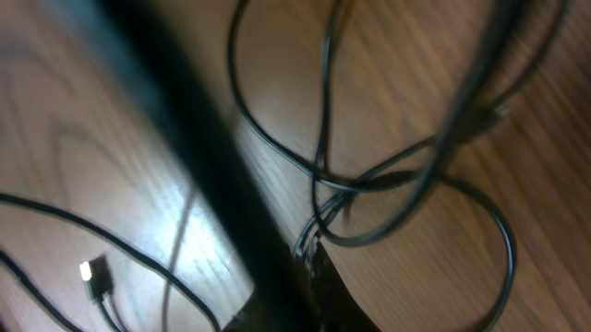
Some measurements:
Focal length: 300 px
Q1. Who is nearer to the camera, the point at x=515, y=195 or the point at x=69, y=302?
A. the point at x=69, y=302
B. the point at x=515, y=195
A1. B. the point at x=515, y=195

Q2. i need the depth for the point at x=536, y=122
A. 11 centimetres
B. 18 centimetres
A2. B. 18 centimetres

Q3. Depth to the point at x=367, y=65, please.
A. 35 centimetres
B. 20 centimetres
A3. B. 20 centimetres

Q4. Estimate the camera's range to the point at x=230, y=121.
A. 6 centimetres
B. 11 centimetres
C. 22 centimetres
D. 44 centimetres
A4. C. 22 centimetres

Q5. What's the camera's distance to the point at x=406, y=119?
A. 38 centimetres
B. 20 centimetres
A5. B. 20 centimetres

